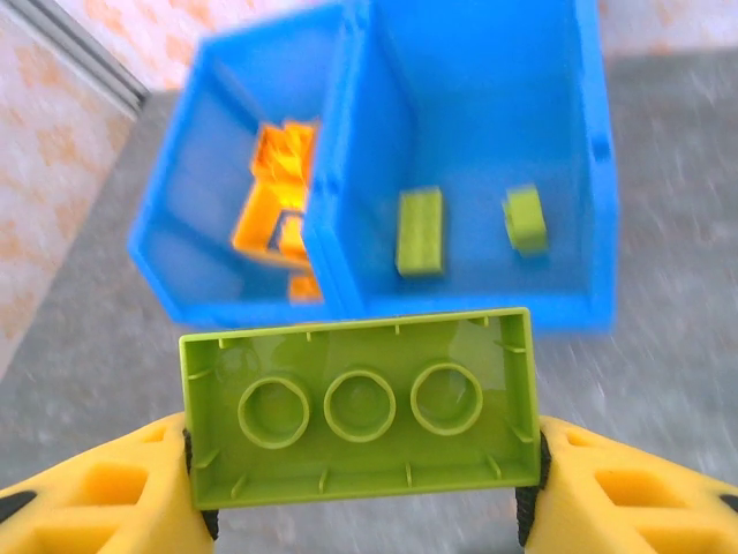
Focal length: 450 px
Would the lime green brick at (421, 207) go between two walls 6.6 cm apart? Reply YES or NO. YES
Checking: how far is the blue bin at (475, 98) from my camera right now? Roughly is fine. 39 cm
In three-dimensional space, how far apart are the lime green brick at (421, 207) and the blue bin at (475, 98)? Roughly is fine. 12 cm
